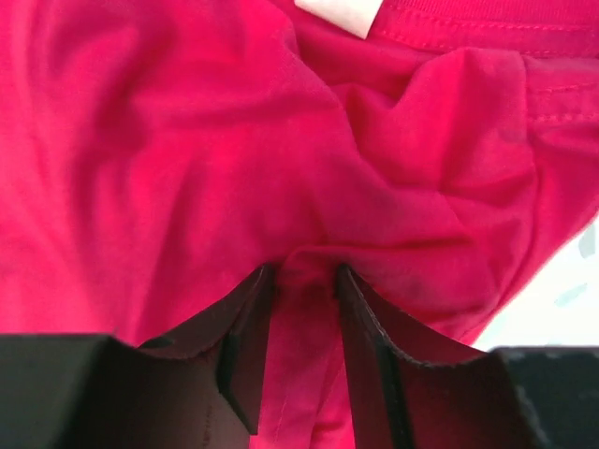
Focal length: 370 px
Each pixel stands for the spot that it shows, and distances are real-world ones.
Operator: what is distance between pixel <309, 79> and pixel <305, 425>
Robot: 136 millimetres
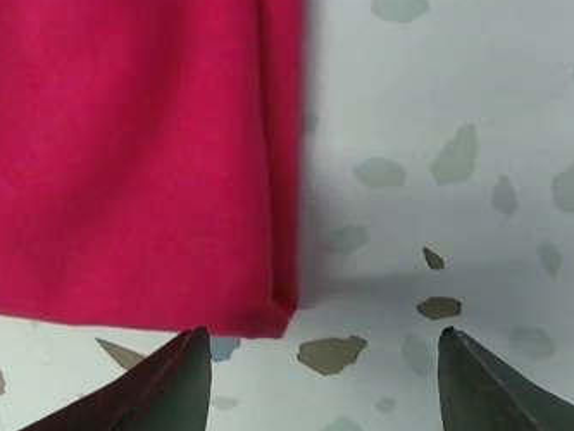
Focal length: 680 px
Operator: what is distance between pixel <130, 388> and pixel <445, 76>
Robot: 88 millimetres
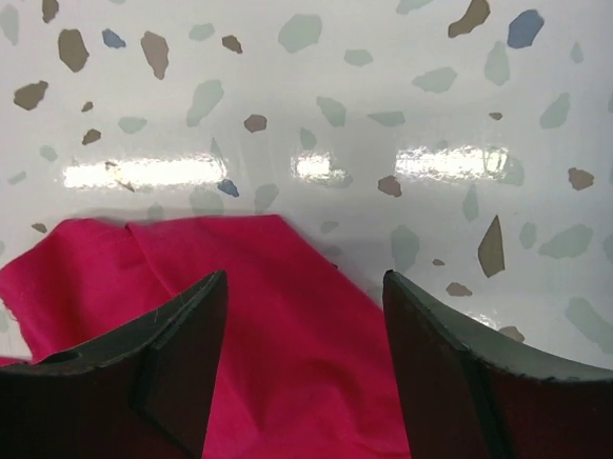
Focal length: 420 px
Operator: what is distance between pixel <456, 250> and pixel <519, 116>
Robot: 62 millimetres
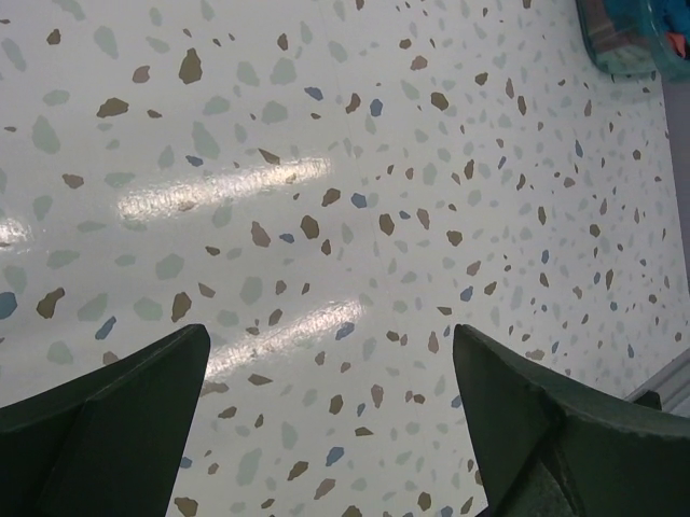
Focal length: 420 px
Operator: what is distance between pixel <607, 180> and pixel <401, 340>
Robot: 353 millimetres
